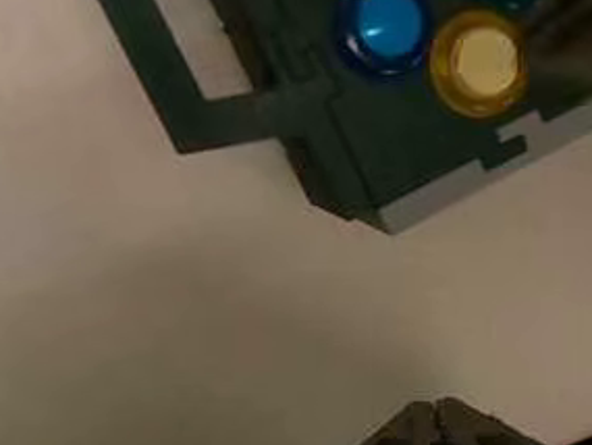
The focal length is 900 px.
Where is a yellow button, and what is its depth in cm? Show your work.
Location: (474, 55)
Edge pixels: (468, 11), (485, 118)
Size in pixels = sqrt((485 - 468)**2 + (118 - 11)**2) = 108 px
True size ~ 3.4 cm
Distance = focal length * true size / size in pixels = 900 * 3.4 / 108 = 28.3 cm
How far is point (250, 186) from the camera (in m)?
0.363
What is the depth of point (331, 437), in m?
0.390
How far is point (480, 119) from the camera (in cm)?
29.1
